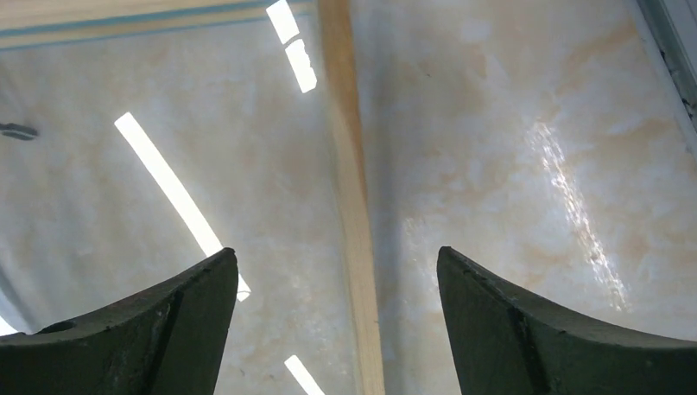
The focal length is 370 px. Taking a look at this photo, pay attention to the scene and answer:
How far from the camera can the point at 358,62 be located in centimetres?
24.3

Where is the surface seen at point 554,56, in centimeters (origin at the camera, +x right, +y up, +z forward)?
(11.4, 7.8, 20.7)

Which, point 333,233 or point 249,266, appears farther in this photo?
point 249,266

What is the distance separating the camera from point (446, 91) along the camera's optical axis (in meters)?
0.23

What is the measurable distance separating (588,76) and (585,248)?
0.318 feet

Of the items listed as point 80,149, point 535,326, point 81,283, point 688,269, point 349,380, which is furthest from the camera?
point 81,283

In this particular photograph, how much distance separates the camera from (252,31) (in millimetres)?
264

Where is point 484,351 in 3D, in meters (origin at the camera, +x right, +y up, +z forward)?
(0.037, -0.041, 0.099)

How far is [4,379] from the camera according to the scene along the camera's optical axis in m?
0.05

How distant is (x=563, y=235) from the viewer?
21.9 centimetres

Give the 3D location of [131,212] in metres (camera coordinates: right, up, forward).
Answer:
(-0.195, -0.013, 0.333)

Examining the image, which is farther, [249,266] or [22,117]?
[22,117]

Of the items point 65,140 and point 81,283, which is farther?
point 81,283

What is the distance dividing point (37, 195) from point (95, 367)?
41.4 centimetres

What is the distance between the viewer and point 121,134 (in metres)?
0.32

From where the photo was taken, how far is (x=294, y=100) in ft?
0.86

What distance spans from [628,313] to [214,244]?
29.1cm

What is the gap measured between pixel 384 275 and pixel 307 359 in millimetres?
102

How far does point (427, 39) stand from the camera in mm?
227

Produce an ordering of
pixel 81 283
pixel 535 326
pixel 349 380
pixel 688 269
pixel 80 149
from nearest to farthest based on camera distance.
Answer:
1. pixel 535 326
2. pixel 688 269
3. pixel 349 380
4. pixel 80 149
5. pixel 81 283

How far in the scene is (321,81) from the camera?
0.832 feet

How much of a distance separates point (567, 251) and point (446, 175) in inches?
3.30

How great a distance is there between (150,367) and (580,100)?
0.758 ft
